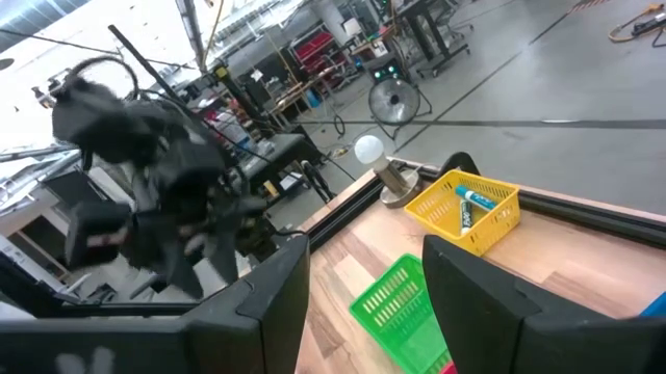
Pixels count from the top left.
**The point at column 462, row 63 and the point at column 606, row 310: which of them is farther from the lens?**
the point at column 462, row 63

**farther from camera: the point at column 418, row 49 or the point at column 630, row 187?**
the point at column 418, row 49

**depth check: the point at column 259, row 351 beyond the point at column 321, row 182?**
no

